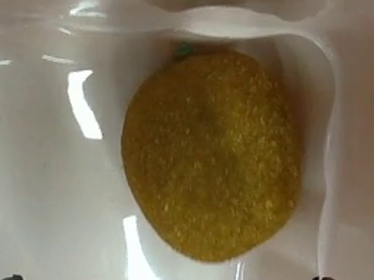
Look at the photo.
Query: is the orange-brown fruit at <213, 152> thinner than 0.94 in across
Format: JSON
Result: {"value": false}
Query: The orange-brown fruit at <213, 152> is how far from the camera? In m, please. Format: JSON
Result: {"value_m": 0.169}
